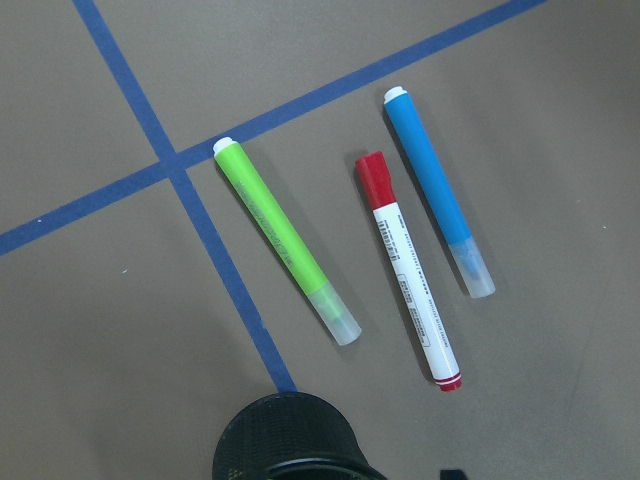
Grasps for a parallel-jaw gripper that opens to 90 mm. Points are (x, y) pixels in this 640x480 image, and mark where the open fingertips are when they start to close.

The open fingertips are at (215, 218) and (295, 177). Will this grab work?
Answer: Yes

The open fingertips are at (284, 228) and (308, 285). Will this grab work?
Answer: No

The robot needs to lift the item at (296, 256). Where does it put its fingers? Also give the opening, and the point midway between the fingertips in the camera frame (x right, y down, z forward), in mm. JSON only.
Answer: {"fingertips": [[258, 260], [313, 224]], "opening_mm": 38, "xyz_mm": [-19, 0, 265]}

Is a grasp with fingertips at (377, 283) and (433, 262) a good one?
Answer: Yes

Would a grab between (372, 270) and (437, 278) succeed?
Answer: Yes

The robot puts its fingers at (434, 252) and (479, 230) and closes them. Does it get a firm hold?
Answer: Yes

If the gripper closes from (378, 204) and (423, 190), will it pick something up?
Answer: No

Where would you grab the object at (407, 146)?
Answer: [[408, 207], [460, 182]]

